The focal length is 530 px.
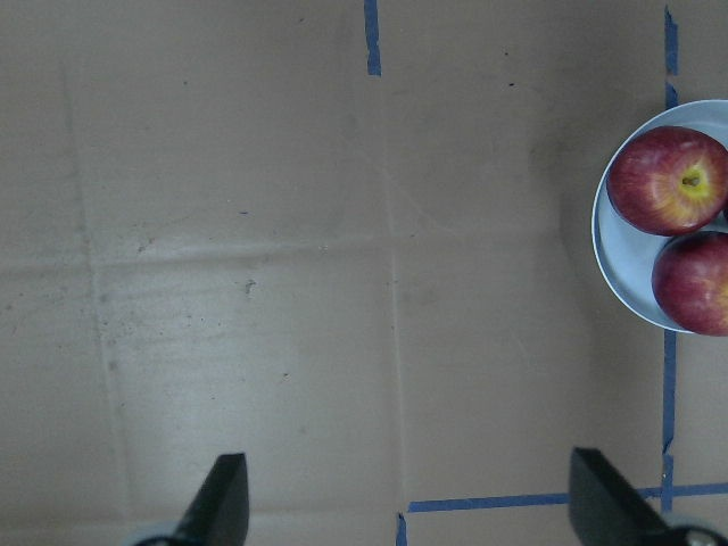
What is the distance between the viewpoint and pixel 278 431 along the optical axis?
1.506 feet

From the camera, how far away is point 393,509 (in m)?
0.468

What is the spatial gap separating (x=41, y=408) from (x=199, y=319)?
0.537ft

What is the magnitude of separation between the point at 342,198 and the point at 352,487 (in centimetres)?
25.4

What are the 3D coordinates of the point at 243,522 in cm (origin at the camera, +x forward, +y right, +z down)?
(14.2, -3.4, 6.9)

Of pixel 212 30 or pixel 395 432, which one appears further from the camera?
pixel 395 432

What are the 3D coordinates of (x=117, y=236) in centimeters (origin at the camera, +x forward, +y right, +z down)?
(43.7, -21.1, -2.8)

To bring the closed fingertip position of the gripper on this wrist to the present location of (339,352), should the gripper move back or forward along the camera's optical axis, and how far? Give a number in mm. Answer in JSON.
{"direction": "forward", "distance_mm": 290}

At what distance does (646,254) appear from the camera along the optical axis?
43.0 centimetres

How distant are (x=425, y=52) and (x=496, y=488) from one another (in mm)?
375

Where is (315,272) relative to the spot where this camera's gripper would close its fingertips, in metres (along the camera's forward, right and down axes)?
(0.281, -0.057, -0.058)

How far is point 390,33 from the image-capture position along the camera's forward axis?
1.361 feet

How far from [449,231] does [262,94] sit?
0.188 m

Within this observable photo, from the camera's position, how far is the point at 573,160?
1.401ft

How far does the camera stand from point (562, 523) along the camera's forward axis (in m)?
0.468

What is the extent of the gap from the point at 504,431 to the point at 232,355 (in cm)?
24.4

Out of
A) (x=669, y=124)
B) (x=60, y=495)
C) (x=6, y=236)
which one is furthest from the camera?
(x=60, y=495)

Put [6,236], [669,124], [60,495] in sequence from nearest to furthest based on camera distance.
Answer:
[669,124] < [6,236] < [60,495]

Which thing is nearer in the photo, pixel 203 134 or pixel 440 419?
pixel 203 134

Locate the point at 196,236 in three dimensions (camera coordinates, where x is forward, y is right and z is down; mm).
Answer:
(437, -145, -28)

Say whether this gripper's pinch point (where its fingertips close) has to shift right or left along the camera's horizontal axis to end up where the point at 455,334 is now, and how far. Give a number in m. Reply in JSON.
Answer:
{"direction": "right", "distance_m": 0.061}

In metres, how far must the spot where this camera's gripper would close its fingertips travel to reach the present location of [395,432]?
0.310

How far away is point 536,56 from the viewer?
0.417 m

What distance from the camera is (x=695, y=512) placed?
0.466m

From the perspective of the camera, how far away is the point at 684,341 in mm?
446

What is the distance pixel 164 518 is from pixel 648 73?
559 mm

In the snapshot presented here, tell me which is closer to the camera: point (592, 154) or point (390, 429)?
point (592, 154)
